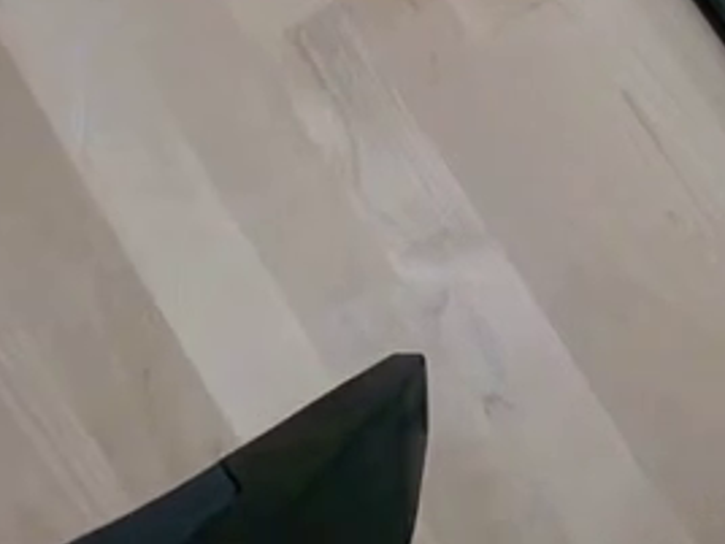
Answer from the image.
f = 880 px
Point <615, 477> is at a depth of 38 centimeters.
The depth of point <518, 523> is 38 centimeters.
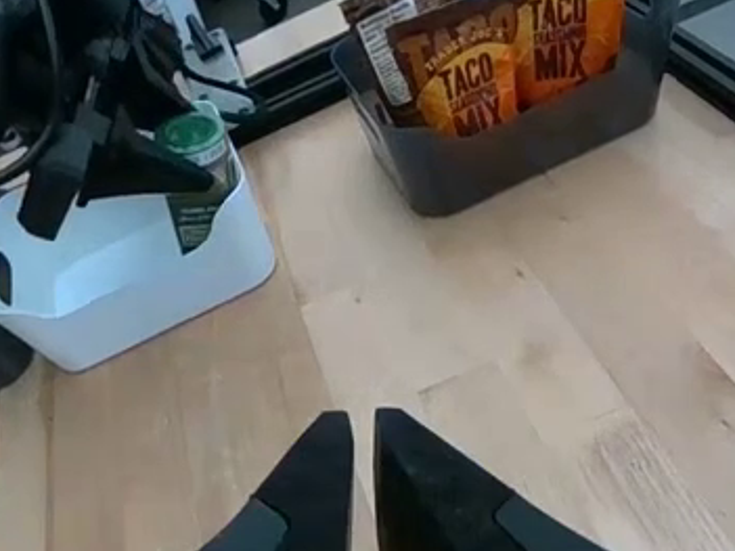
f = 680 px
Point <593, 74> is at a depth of 46 centimeters.
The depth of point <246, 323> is 46 centimeters.
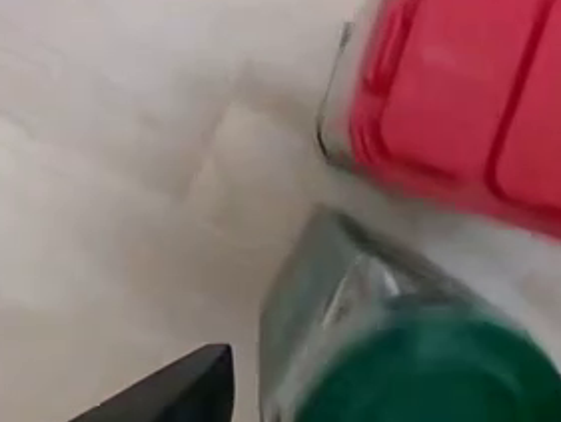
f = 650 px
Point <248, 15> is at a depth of 19 centimeters.
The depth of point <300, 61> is 19 centimeters.
